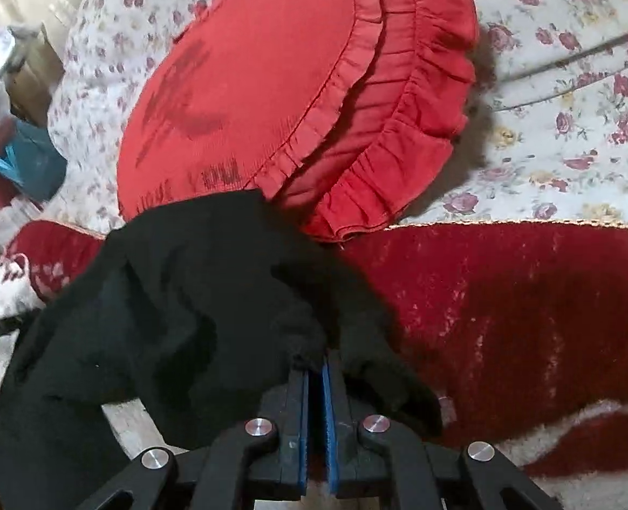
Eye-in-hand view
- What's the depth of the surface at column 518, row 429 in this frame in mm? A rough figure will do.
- Approx. 81 mm.
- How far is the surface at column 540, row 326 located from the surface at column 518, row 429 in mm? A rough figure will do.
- Approx. 40 mm.
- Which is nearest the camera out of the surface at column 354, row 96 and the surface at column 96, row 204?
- The surface at column 354, row 96.
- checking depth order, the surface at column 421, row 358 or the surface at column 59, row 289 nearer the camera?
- The surface at column 421, row 358.
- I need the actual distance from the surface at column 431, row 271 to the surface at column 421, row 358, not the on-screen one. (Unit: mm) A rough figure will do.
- Approx. 43 mm.
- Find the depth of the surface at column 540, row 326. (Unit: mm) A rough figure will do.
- Approx. 102 mm.
